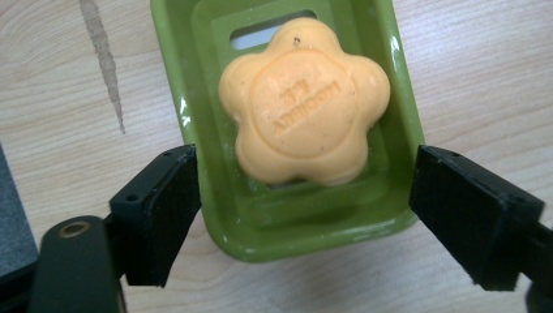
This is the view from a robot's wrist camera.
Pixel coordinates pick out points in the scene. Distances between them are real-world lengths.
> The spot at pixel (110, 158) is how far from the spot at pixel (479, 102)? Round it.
19 cm
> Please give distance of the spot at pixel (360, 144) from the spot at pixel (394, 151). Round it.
3 cm
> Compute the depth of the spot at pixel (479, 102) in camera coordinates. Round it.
14 cm
